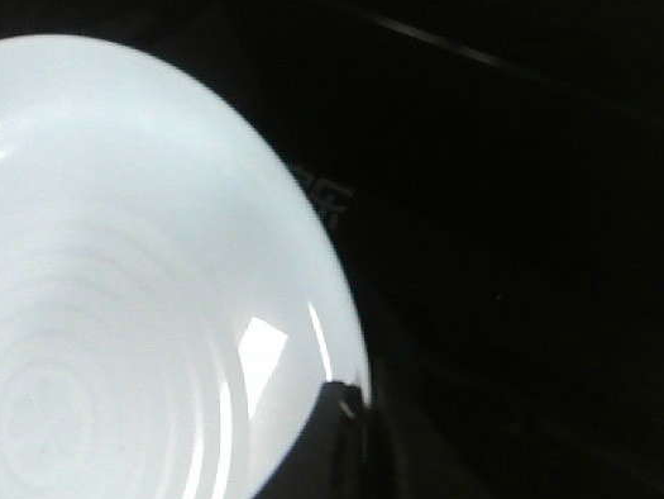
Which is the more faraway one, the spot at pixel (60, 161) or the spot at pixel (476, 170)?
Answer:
the spot at pixel (476, 170)
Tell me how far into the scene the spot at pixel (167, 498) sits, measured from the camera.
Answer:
about 13.3 cm
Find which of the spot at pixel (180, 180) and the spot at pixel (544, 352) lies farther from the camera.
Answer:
the spot at pixel (544, 352)
